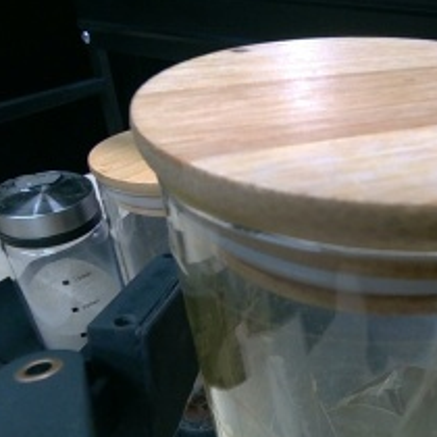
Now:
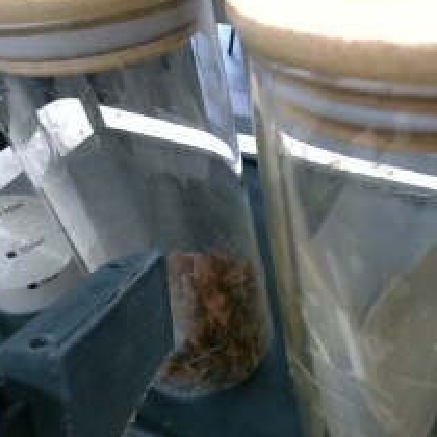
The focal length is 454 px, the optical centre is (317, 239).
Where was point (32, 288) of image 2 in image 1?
[83, 336]
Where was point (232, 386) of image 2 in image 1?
hidden
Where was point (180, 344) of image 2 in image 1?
[197, 389]
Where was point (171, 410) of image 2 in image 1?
out of view
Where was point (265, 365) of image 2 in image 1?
hidden
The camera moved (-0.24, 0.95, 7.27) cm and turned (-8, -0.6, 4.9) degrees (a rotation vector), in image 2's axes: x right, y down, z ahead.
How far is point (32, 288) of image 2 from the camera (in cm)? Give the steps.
In image 1: (83, 336)
Lens distortion: small
Corrected for the turn = (83, 336) rotated by (8, 0.6, -4.9) degrees = (100, 290)
Shift in x = 100 - 32 = 68 px
Pixels from centre = 100 - 317 = -217 px
Depth = (focal length * move right - pixels from centre * move ahead) / shift = (454 * (-0.24) - (-217) * 7.27) / 68 = (-108.96 - (-1577.59)) / 68 = 1468.63 / 68 = 21.6 cm
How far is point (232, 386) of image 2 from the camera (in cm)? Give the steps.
In image 1: hidden, so can't triangulate
Estimated depth ≈ 19.5 cm
